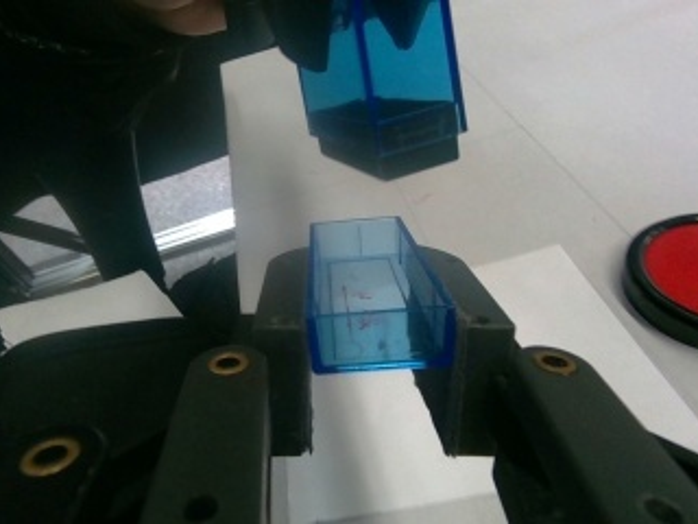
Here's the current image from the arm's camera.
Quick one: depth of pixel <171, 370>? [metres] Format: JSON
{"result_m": 0.256}

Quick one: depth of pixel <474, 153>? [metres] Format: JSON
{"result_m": 0.306}

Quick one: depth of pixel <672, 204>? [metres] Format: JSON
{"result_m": 0.248}

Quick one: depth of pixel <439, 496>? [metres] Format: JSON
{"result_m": 0.175}

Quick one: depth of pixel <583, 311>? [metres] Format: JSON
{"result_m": 0.216}

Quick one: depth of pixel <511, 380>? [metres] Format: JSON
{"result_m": 0.074}

